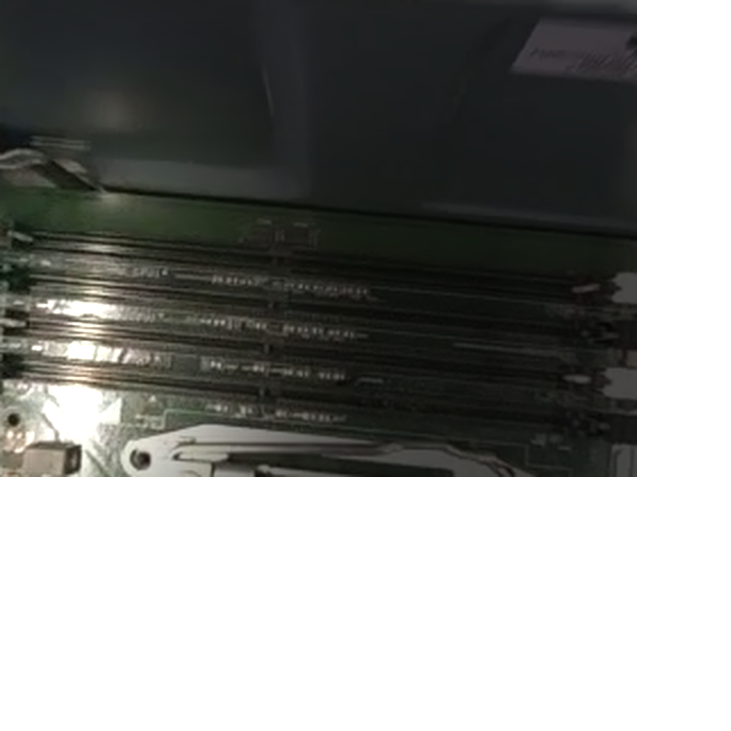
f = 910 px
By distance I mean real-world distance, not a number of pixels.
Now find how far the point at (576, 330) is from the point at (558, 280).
Looks like 1.2 cm.

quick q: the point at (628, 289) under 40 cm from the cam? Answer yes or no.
yes

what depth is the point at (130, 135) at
The point at (130, 135) sits about 17.9 cm away.

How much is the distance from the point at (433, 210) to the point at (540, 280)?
approx 3.0 cm

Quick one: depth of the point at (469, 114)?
Its depth is about 13.8 cm.

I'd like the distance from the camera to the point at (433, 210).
Depth: 21.1 cm.

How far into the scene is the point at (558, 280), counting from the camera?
About 21.3 cm.

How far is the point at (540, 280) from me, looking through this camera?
It's about 21.3 cm away.

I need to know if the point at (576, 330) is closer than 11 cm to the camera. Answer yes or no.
no

